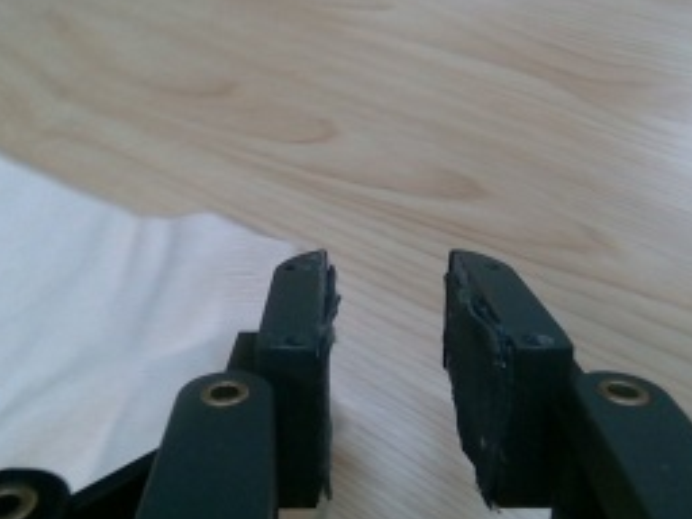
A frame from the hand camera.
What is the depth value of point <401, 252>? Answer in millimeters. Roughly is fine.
157 mm
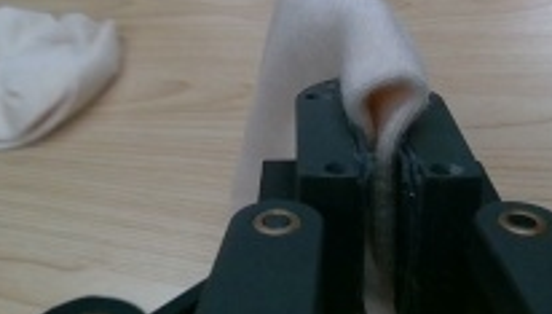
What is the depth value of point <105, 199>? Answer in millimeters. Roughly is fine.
248 mm
